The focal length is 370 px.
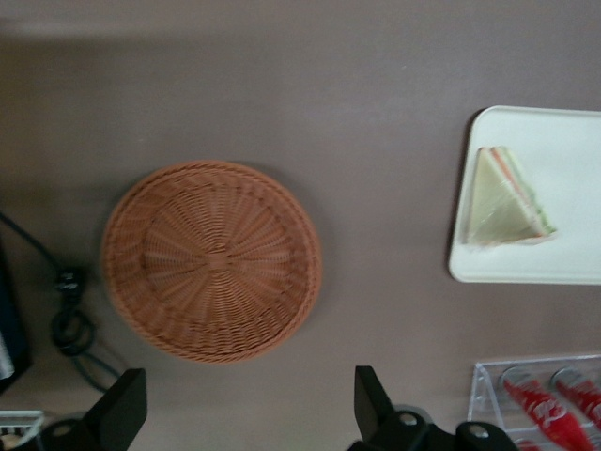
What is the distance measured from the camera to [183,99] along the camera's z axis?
0.487 meters

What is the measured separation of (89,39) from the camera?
46.2 centimetres

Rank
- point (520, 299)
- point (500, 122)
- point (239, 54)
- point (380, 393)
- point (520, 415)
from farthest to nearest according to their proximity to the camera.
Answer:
point (520, 415), point (520, 299), point (500, 122), point (239, 54), point (380, 393)

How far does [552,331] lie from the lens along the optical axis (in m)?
0.620

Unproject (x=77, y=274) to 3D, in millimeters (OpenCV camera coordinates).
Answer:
(-325, 64, 521)

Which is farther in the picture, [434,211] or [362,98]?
[434,211]

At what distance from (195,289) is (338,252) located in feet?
0.728

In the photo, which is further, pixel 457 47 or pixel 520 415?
pixel 520 415

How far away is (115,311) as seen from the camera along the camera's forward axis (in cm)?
55.7

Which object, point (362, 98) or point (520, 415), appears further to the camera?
point (520, 415)

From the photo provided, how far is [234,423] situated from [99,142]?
496mm

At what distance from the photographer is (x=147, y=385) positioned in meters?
0.594

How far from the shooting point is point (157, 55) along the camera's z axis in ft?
1.548

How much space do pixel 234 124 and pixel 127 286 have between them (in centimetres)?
27.0

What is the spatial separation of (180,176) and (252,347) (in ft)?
0.864

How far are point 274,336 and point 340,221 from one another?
19.5cm

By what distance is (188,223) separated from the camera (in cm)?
51.8

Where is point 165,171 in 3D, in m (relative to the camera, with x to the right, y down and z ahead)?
(-0.172, -0.074, 0.455)

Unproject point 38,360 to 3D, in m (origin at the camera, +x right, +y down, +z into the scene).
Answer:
(-0.416, 0.204, 0.569)

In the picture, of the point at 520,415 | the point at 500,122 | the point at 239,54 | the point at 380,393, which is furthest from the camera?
the point at 520,415

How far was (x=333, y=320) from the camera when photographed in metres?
0.587

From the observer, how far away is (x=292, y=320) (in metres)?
0.523

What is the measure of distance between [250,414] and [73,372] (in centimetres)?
29.3
